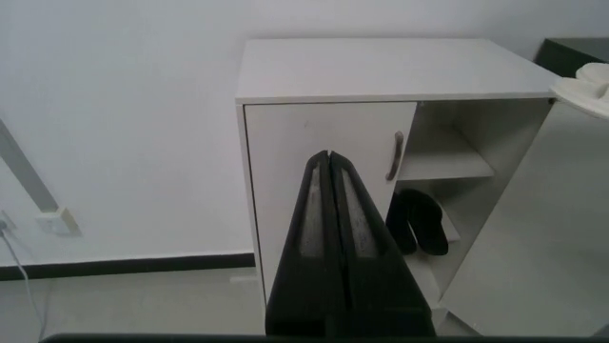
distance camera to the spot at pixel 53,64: 0.61 meters
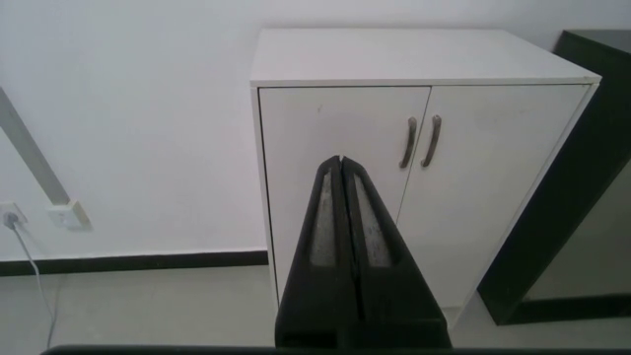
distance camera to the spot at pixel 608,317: 1.01 meters
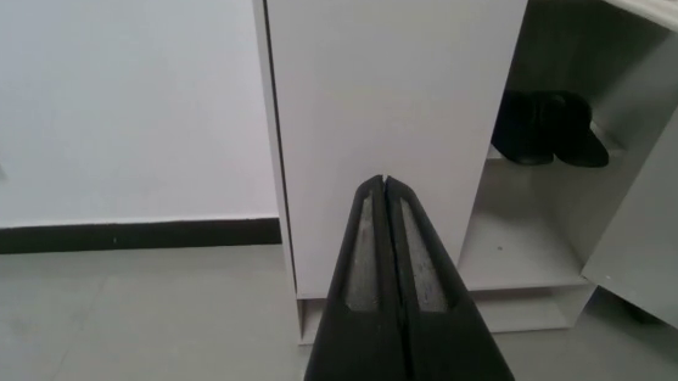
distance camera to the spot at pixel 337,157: 0.45 meters
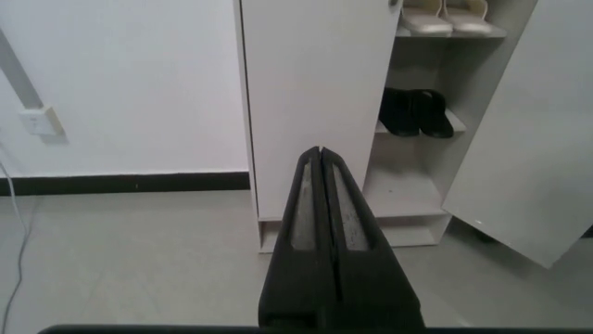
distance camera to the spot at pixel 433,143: 0.83 meters
